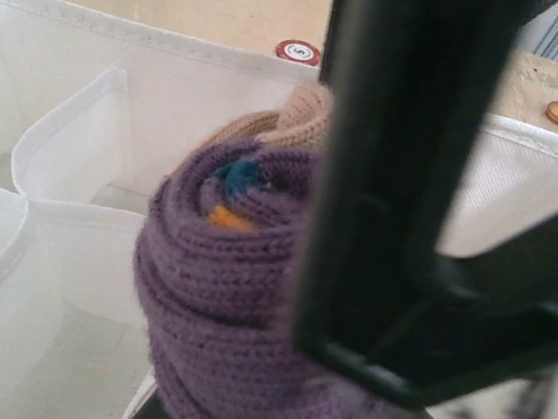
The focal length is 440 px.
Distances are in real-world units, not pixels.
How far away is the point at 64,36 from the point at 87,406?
15.7 cm

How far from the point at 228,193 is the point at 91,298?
154 mm

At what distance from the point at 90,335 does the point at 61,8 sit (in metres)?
0.143

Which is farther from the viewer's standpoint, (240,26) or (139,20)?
(240,26)

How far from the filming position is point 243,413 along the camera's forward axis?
55mm

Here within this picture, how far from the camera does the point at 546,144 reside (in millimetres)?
191

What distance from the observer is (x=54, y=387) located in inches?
7.07

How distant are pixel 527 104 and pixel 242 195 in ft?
1.389

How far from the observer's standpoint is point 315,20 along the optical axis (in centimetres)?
43.3

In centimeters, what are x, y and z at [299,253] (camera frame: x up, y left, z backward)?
(-0.6, -0.3, -5.5)

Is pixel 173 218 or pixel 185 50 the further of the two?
pixel 185 50

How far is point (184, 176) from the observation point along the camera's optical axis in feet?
0.231

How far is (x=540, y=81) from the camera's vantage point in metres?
0.438

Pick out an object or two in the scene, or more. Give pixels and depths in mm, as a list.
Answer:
- red disc [297, 50]: 386 mm
- roll [242, 307]: 54 mm

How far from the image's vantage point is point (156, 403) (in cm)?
6.5

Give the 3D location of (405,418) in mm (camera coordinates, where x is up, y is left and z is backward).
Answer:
(-30, -18, -62)

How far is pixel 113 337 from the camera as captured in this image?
0.648ft
